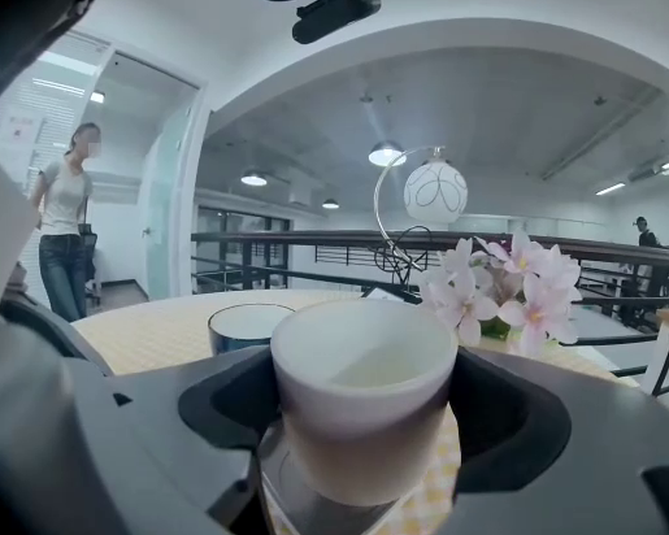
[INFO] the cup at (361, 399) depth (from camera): 5.7 cm
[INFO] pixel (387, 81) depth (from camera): 187.3 cm
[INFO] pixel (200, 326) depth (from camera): 35.4 cm
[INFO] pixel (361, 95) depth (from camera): 221.6 cm
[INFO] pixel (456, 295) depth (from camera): 16.0 cm
